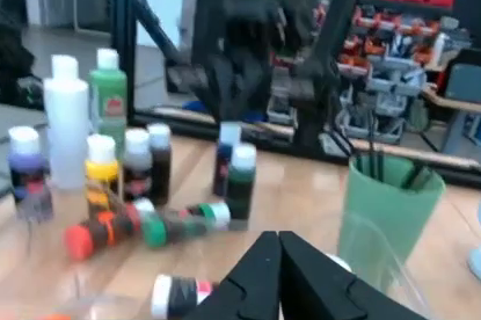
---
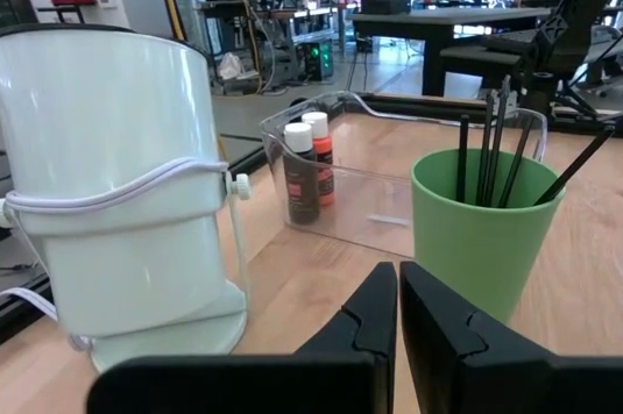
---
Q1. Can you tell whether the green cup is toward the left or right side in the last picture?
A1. right

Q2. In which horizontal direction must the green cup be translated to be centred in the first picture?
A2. left

